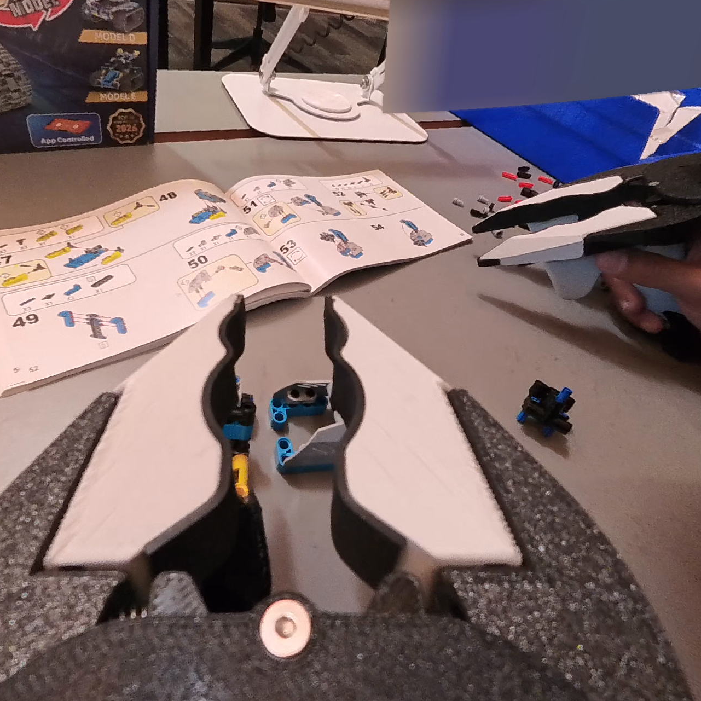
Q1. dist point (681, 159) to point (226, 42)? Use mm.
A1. ~2615 millimetres

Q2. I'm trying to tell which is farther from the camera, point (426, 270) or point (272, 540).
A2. point (426, 270)

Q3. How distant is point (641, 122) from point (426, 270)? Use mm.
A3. ~297 millimetres

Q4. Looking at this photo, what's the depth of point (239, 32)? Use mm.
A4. ~2728 millimetres

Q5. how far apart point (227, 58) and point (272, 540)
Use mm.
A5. ~2562 millimetres

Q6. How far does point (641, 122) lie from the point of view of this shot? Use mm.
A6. ~472 millimetres

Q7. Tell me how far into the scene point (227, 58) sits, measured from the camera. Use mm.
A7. ~2132 millimetres

